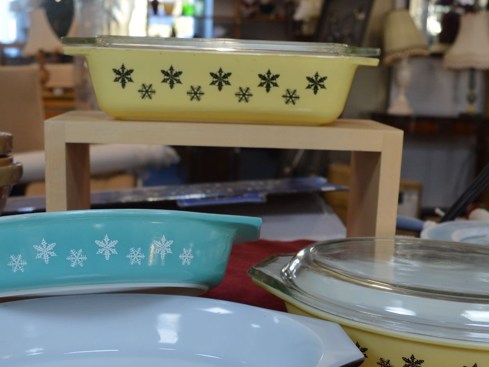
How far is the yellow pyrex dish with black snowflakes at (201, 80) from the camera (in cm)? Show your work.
Endpoints: (64, 52), (379, 62)
Real size ≈ 25.5 cm
Size in pixels = √((379 − 64)² + (62 − 52)²) = 315 px
Focal length ≈ 680 px
Distance = focal length × real size ÷ size in pixels = 680 × 25.5 ÷ 315 = 55.0 cm
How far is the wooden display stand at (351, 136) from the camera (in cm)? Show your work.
Endpoints: (45, 167), (399, 178)
Real size ≈ 29.2 cm
Size in pixels = √((399 − 45)² + (178 − 167)²) = 354 px
Distance = focal length × real size ÷ size in pixels = 680 × 29.2 ÷ 354 = 56.1 cm
